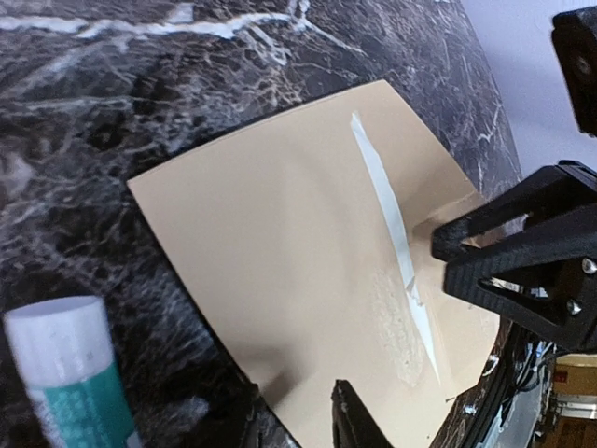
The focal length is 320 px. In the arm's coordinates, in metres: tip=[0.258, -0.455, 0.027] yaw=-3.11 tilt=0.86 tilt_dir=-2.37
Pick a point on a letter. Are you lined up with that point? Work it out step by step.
Letter: pixel (387, 210)
Where the gripper would land if it went straight down: (275, 384)
Offset right in the picture ≈ 0.064 m
Offset up in the picture ≈ 0.067 m
Picture right, in the arm's axes = (cos(yaw), sin(yaw)) = (cos(-3.11), sin(-3.11)) = (-1.000, -0.032)
Picture up, in the arm's axes = (-sin(yaw), cos(yaw)) = (0.032, -1.000)
Move = offset right × picture right + offset up × picture up = 0.064 × (-1.000, -0.032) + 0.067 × (0.032, -1.000) = (-0.062, -0.069) m
New position = tip + move = (0.258, -0.455) + (-0.062, -0.069) = (0.196, -0.524) m
Distance to move = √((-0.062)² + (-0.069)²) = 0.093 m
Lined up (within 0.02 m)? 0.093 ≥ 0.02, so no
